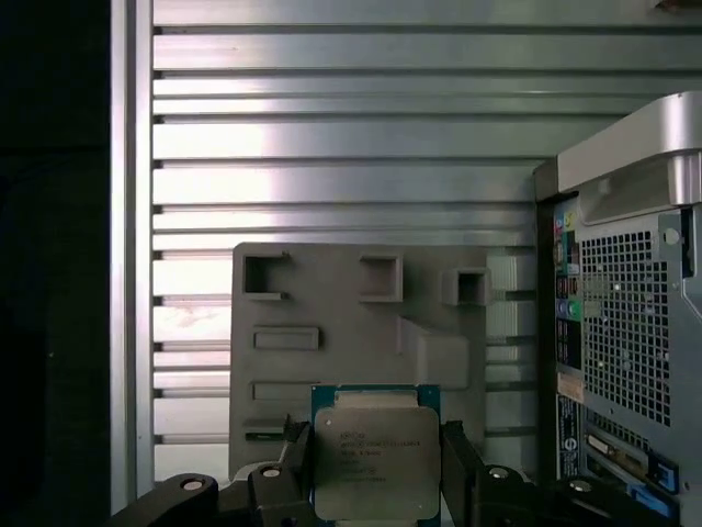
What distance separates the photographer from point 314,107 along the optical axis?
38.1 cm

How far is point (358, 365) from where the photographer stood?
1.212 feet

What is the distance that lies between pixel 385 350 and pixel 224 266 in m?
0.16

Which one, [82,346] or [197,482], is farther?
[82,346]

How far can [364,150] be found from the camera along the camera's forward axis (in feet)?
1.25

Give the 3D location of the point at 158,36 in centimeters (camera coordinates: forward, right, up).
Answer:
(38.0, -16.9, 20.6)

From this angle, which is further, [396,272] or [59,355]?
[59,355]

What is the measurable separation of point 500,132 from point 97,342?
47.29 inches

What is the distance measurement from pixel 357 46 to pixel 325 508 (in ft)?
1.20

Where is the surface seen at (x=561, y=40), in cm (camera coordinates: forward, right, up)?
(38.8, 19.1, 20.7)

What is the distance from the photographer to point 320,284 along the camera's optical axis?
371 mm

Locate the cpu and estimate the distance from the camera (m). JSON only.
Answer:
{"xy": [373, 462], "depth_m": 0.147}

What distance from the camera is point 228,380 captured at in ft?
1.22

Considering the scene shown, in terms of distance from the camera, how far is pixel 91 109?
118.8 centimetres

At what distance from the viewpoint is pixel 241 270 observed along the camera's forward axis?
13.03 inches

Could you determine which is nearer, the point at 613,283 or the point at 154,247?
the point at 613,283

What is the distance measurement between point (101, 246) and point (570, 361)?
121.9cm

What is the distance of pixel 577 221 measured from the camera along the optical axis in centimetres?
32.8
